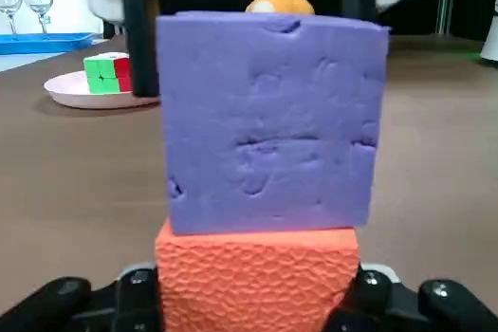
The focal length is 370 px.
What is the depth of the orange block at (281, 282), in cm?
10.4
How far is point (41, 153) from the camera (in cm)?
31.7
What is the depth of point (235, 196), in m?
0.096
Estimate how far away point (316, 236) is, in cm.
10.1
